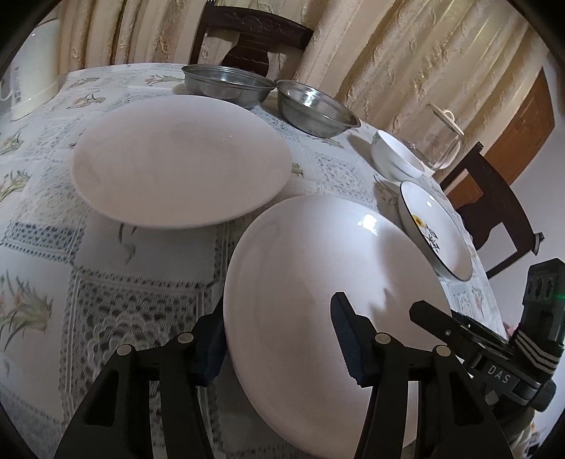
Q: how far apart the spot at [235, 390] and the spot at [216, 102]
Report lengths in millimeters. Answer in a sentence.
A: They're about 279 mm apart.
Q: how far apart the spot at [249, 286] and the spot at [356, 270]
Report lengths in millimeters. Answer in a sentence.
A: They're about 100 mm apart.
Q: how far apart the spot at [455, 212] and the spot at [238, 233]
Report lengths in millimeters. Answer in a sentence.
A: They're about 595 mm apart.
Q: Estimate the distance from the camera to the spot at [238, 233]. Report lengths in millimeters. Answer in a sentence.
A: The spot at [238, 233] sits about 158 mm away.
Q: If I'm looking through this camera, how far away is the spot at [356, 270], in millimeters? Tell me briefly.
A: Roughly 173 mm from the viewpoint.
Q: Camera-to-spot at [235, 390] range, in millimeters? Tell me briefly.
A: Roughly 97 mm from the viewpoint.
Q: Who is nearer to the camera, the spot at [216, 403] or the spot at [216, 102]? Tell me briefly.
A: the spot at [216, 403]
